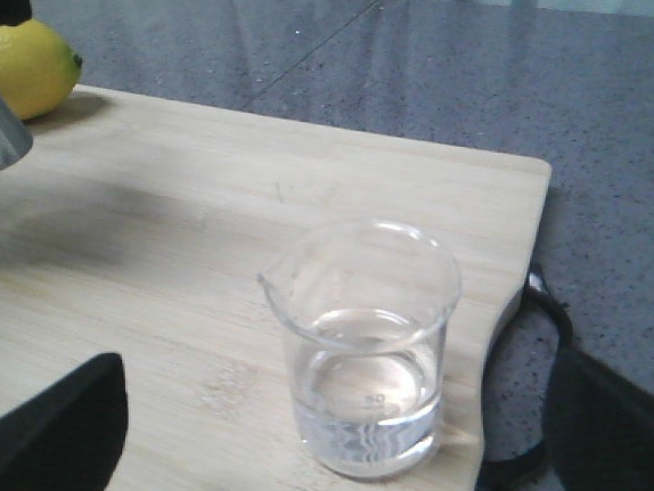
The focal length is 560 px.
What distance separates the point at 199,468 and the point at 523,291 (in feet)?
0.457

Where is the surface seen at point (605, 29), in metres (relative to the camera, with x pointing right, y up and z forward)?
(0.247, 0.192, 0.489)

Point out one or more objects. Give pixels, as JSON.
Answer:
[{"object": "black cable", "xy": [564, 322]}, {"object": "clear glass beaker", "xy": [365, 348]}]

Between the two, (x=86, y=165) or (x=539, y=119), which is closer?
(x=86, y=165)

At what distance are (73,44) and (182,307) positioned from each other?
0.409 m

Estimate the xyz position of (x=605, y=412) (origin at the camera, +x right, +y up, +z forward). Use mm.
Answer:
(47, -29, 95)

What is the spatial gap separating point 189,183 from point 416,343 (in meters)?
0.155

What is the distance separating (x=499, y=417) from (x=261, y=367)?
8.3 cm

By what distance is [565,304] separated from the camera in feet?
0.758

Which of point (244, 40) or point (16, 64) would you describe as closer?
point (16, 64)

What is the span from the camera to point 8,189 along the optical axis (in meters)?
0.295

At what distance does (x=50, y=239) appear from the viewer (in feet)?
0.853

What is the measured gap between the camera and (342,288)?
0.221 m

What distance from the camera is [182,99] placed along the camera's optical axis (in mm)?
417

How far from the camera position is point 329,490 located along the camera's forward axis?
0.156 meters

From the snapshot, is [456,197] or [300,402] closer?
[300,402]

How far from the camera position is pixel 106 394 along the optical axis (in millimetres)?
106

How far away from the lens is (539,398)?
0.196m
